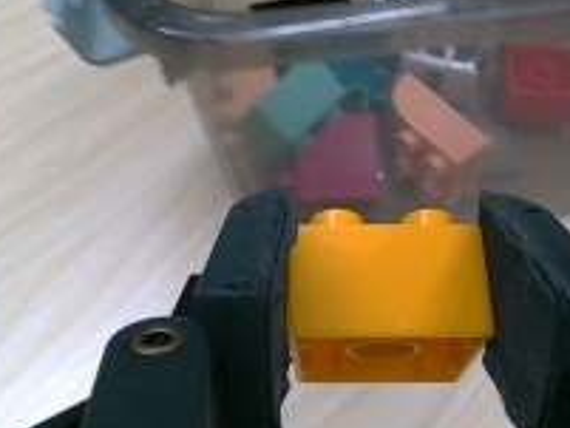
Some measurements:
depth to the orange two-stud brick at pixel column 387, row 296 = 0.093 m.
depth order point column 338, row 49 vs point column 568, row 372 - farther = Point column 338, row 49.
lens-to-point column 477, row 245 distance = 0.098 m.
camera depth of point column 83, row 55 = 0.179 m.
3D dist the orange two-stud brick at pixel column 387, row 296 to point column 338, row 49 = 0.068 m.
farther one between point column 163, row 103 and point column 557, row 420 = Point column 163, row 103.
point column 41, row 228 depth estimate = 0.272 m.
